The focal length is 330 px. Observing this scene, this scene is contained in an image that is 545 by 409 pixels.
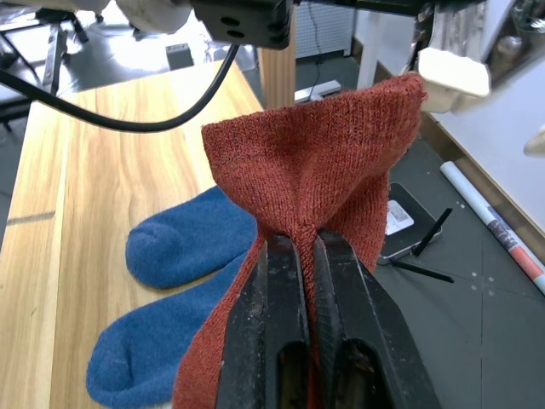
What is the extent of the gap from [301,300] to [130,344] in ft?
0.731

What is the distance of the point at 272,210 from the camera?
9.8cm

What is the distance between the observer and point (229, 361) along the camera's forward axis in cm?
5.9

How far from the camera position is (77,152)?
16.42 inches

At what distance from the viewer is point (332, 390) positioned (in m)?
0.061

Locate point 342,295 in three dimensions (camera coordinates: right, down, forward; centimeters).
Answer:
(1.3, 1.8, 6.6)

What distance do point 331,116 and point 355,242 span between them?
4.0 cm

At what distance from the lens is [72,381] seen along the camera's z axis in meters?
0.246

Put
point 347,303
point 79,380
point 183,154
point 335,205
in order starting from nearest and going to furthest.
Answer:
point 347,303
point 335,205
point 79,380
point 183,154

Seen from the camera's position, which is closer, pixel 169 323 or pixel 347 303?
pixel 347 303

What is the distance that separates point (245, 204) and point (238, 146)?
0.058ft

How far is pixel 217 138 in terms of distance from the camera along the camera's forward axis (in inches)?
4.10

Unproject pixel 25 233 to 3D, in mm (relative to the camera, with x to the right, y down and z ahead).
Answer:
(-250, 29, 331)

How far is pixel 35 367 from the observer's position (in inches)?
9.87

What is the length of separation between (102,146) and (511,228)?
3.980ft

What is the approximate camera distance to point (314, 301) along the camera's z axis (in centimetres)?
7.2

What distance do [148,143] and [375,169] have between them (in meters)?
0.385

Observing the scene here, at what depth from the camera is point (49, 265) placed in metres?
0.308

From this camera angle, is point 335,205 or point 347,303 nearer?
point 347,303

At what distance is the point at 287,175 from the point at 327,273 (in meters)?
0.038

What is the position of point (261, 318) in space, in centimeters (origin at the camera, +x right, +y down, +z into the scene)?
(-0.3, 2.2, 6.5)

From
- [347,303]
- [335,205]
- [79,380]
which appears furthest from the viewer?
[79,380]
